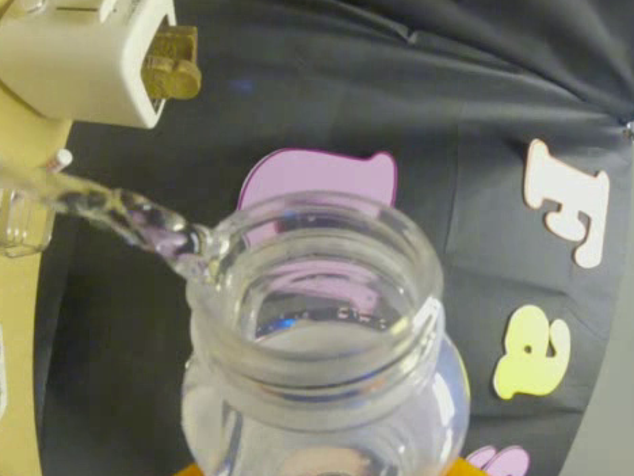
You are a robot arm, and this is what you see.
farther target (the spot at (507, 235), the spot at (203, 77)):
spot at (507, 235)
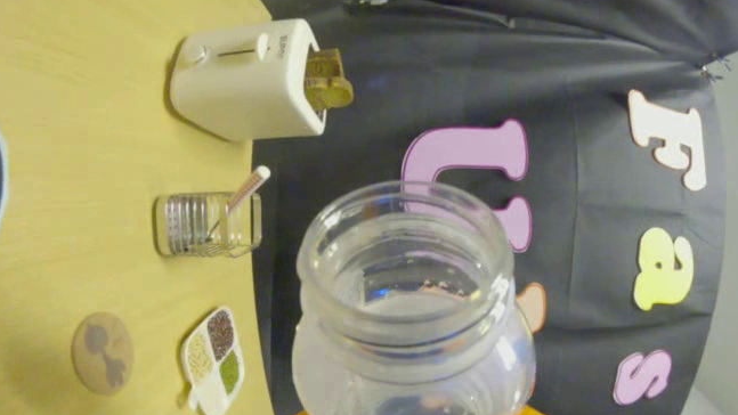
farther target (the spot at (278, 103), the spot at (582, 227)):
spot at (582, 227)
